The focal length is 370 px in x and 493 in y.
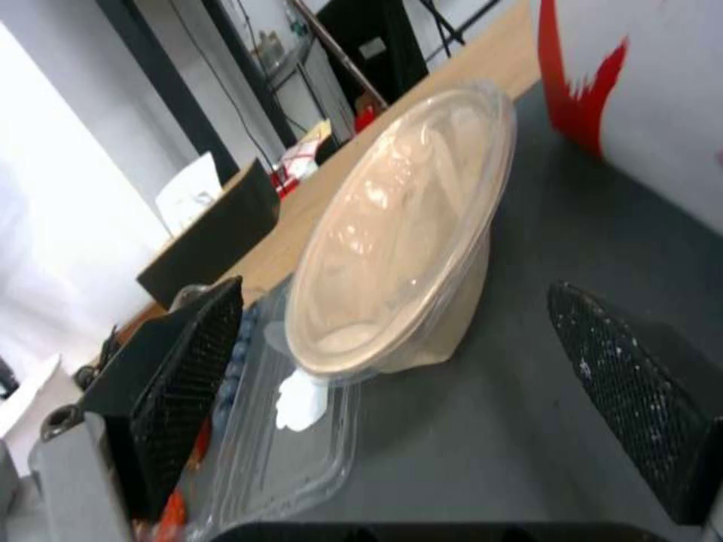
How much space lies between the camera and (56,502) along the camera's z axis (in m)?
0.060

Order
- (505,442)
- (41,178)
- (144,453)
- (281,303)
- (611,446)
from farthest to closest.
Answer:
(41,178)
(281,303)
(505,442)
(611,446)
(144,453)

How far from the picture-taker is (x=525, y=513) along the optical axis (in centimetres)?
16.2

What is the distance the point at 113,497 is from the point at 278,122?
1314 mm

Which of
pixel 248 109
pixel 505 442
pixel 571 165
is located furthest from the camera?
pixel 248 109

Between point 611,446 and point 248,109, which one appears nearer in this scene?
point 611,446

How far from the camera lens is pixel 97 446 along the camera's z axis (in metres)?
0.065

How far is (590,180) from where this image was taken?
25.3cm

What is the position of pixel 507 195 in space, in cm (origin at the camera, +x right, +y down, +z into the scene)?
(11.7, -4.6, 29.8)

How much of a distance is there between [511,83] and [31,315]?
95.5 cm

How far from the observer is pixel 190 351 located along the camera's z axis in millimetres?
88

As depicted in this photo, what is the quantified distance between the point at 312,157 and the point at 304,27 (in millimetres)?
1520

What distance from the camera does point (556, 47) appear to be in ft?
0.734

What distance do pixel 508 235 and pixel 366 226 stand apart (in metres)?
0.114

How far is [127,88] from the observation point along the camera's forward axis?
724mm

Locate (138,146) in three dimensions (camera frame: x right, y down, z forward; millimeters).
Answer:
(-435, -181, 705)

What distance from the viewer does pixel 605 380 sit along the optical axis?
95mm

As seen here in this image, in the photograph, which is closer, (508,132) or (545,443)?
(545,443)

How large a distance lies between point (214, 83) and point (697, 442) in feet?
3.607

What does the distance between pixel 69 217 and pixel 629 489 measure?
2.592 ft

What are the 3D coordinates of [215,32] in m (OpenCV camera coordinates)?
(-0.445, -0.536, 1.092)

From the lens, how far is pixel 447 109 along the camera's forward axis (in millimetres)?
296

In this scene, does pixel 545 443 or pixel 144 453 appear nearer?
pixel 144 453
